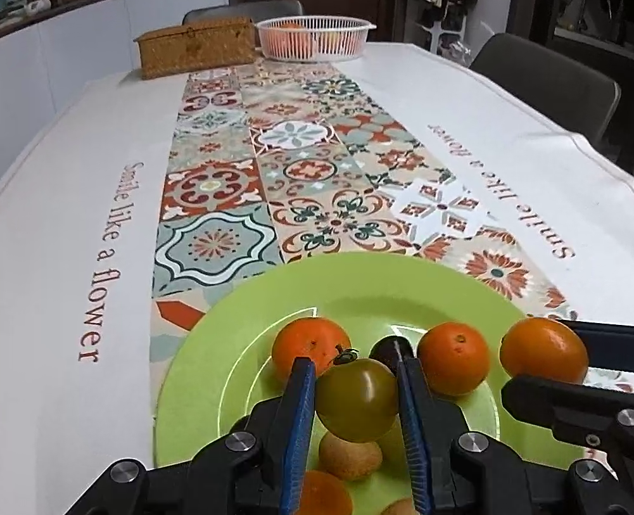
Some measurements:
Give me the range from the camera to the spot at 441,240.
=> around 0.301 m
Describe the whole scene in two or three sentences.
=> A black gripper holds a green-brown tomato over a green plate with orange fruits and other round items on it, while another gripper at the right holds an orange fruit. The plate is on a long table with a white cloth that has a patterned tile design down the middle and the words "Smile like a flower" on it. A brown wicker box and a white plastic basket sit at the far end, with dark chairs around the table.
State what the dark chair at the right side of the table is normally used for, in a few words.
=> Sitting on
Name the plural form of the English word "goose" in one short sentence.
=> The plural of "goose" is "geese".
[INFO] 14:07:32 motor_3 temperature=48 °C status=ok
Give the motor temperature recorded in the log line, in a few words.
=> 48 °C
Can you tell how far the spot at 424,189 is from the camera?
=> around 0.360 m
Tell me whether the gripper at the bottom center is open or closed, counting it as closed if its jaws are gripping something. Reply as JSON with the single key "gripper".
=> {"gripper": "closed"}
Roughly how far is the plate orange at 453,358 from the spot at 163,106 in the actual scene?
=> around 0.589 m
